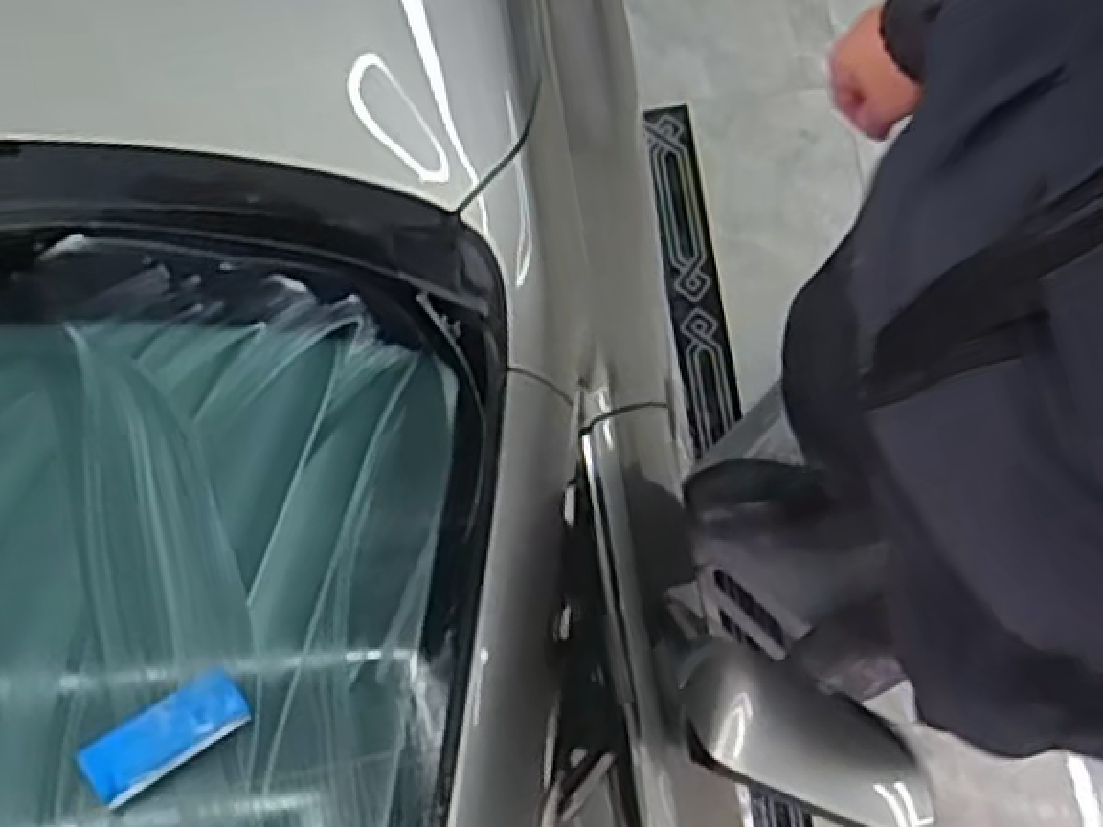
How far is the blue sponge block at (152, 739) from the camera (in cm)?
72.7
